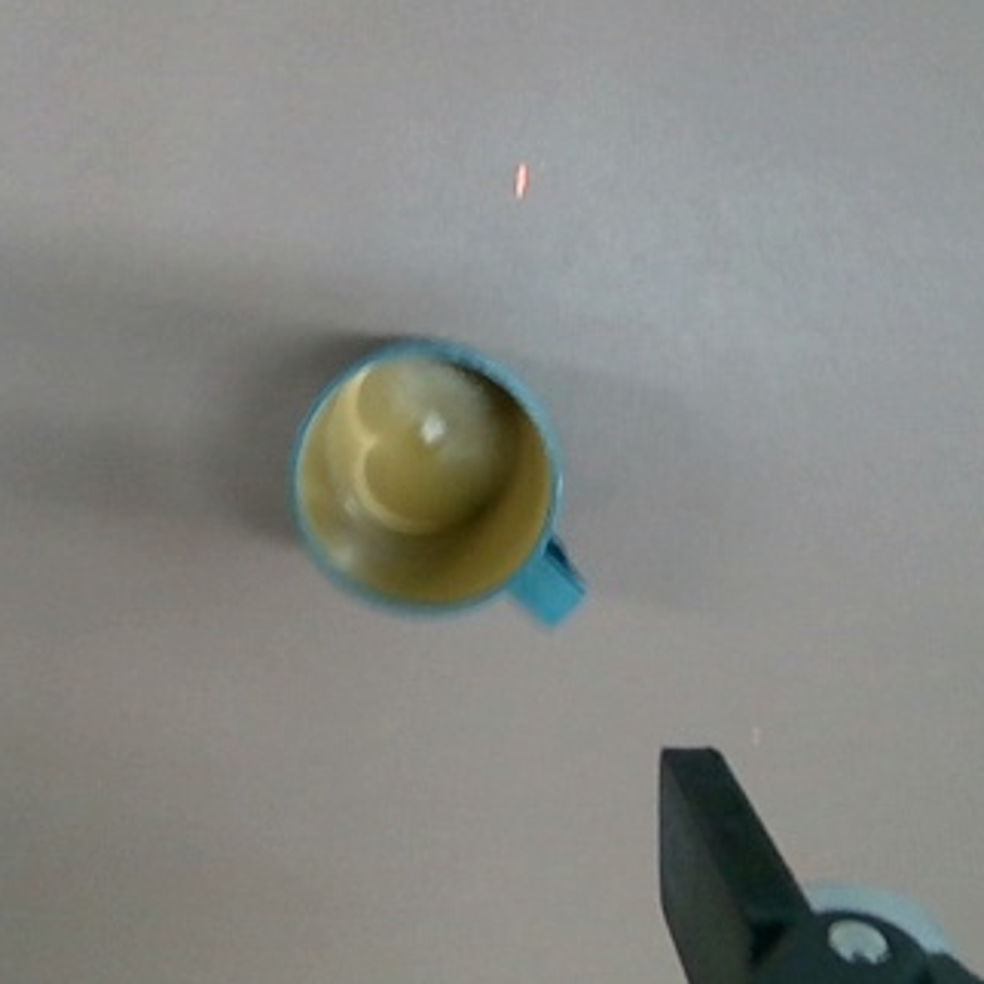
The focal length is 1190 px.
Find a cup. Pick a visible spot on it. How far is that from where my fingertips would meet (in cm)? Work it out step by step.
Where the fingertips would meet: pixel (311, 771), depth ≈ 16.4 cm
Cup: pixel (426, 481), depth ≈ 44.7 cm
Forward = object depth - fingertip depth = 44.7 - 16.4 = 28.3 cm
Right of the fingertips ≈ 2.5 cm
Down from the fingertips ≈ -0.7 cm
Distance = sqrt(forward^2 + right^2 + down^2) = sqrt(28.3^2 + 2.5^2 + (-0.7)^2) = 28.4 cm
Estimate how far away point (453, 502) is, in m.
0.446
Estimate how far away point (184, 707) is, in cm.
45.6
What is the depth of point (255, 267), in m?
0.447
